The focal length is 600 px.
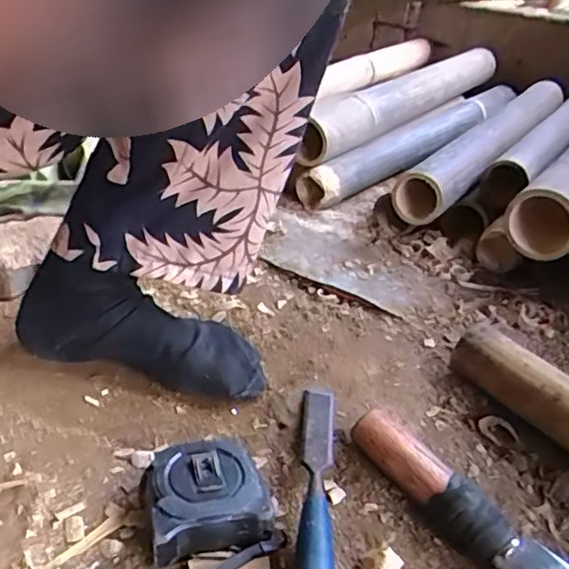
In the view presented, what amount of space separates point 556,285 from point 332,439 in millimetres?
376

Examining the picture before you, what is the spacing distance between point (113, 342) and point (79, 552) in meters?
0.189

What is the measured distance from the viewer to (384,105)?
35.30 inches

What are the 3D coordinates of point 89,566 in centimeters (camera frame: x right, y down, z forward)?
(-12.7, 18.4, 37.6)

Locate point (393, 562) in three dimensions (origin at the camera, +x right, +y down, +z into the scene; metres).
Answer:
(0.073, 0.187, 0.391)

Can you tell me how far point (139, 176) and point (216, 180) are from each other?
61 millimetres

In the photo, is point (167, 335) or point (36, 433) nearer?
point (36, 433)

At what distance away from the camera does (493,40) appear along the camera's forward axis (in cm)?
122.4

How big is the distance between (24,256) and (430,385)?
0.439 metres

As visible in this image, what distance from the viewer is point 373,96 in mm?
877

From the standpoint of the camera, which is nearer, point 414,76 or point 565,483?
point 565,483

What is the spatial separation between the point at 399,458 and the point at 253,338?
0.728 ft

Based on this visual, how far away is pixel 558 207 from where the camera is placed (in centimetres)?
64.3

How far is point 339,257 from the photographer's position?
72.9 centimetres

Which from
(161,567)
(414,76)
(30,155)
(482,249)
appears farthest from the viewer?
(414,76)

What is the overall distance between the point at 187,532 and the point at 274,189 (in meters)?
0.273

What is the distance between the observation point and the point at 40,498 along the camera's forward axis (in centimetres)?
41.5

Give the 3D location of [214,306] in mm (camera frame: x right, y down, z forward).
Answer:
(-75, 24, 647)

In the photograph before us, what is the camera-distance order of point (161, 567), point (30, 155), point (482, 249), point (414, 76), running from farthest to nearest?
point (414, 76) → point (482, 249) → point (30, 155) → point (161, 567)

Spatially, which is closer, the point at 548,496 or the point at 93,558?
the point at 93,558

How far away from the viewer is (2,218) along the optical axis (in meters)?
0.697

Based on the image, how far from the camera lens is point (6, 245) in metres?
0.646

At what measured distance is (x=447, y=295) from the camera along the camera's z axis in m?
0.676
